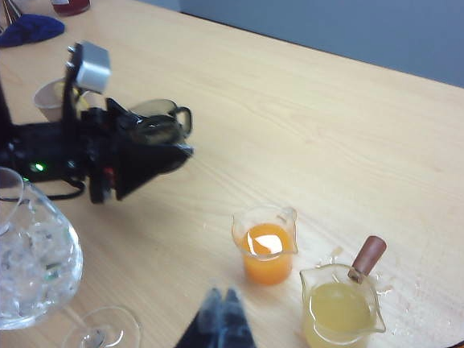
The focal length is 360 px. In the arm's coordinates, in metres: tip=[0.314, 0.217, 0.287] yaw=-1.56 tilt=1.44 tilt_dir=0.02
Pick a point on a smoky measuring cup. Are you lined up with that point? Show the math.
Smoky measuring cup: at (159, 118)
Spot straight below the gripper: below the picture
Offset right in the picture ≈ -0.108 m
Offset up in the picture ≈ 0.266 m
Picture right, in the arm's axes = (cos(yaw), sin(yaw)) = (cos(-1.56), sin(-1.56)) = (0.011, -1.000)
Picture up, in the arm's axes = (-sin(yaw), cos(yaw)) = (1.000, 0.011)
Move = offset right × picture right + offset up × picture up = -0.108 × (0.011, -1.000) + 0.266 × (1.000, 0.011) = (0.265, 0.111) m
Target = tip + move = (0.314, 0.217) + (0.265, 0.111) = (0.579, 0.328) m
Distance to move = √(0.265² + 0.111²) = 0.287 m
Lined up (within 0.02 m)? 0.287 ≥ 0.02, so no
